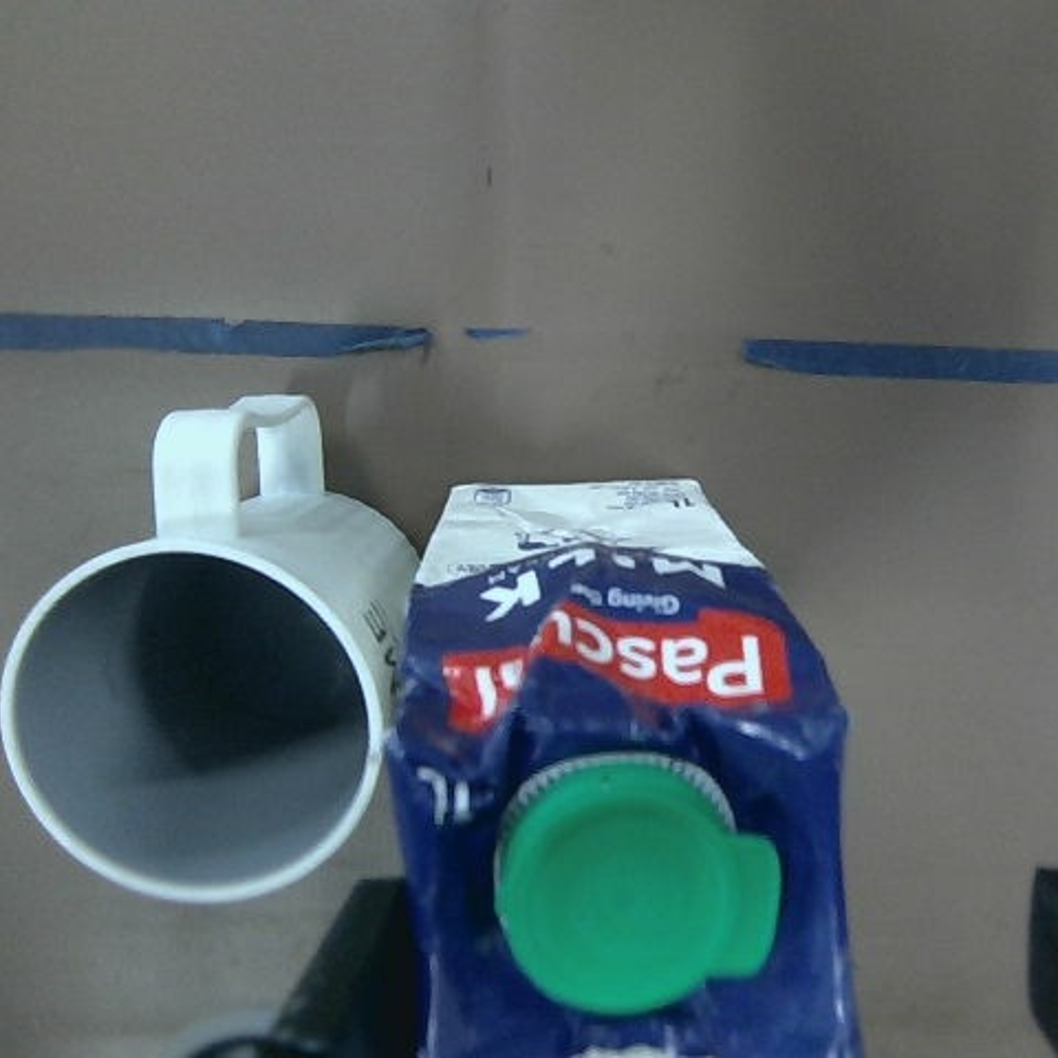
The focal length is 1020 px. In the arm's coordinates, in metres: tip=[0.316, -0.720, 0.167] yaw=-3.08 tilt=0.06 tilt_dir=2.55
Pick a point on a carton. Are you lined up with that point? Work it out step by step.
Carton: at (613, 726)
Spot straight below the gripper: (715, 900)
Gap right in the image ≈ -0.016 m
Gap up in the image ≈ 0.038 m
Image right, in the arm's axes = (cos(yaw), sin(yaw)) = (cos(-3.08), sin(-3.08)) = (-0.998, -0.062)
Image up, in the arm's axes = (-sin(yaw), cos(yaw)) = (0.062, -0.998)
Move = gap right × image right + gap up × image up = -0.016 × (-0.998, -0.062) + 0.038 × (0.062, -0.998) = (0.018, -0.037) m
Target = tip + move = (0.316, -0.720) + (0.018, -0.037) = (0.334, -0.757) m
Distance to move = √(0.018² + (-0.037)²) = 0.041 m
Lined up (within 0.02 m)? 0.041 ≥ 0.02, so no
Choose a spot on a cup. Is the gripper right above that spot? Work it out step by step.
Cup: at (195, 737)
Spot straight below the gripper: (715, 900)
Gap right in the image ≈ -0.129 m
Gap up in the image ≈ -0.011 m (measured in the arm's xy plane; from this camera angle, the point appears above the landing spot)
Image right, in the arm's axes = (cos(yaw), sin(yaw)) = (cos(-3.08), sin(-3.08)) = (-0.998, -0.062)
Image up, in the arm's axes = (-sin(yaw), cos(yaw)) = (0.062, -0.998)
Move = gap right × image right + gap up × image up = -0.129 × (-0.998, -0.062) + (-0.011) × (0.062, -0.998) = (0.128, 0.019) m
Target = tip + move = (0.316, -0.720) + (0.128, 0.019) = (0.444, -0.701) m
Distance to move = √(0.128² + 0.019²) = 0.129 m
Lined up (within 0.02 m)? 0.129 ≥ 0.02, so no
